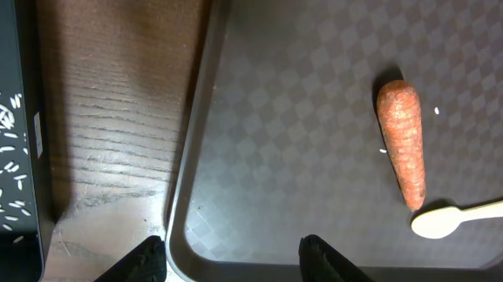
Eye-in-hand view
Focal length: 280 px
How far ahead of the fingertips, in the direction they point, is the carrot located at (x=397, y=103)? Measure in m.
0.113 meters
How do I reposition the tool tip sideways and up or down so it's aimed at the carrot located at (x=397, y=103)? Measure in m.
right: 0.113 meters and up: 0.017 meters
What's the straight-line gap from fingertip to the pale yellow spoon located at (x=436, y=223)? Measure in m.
0.263 meters
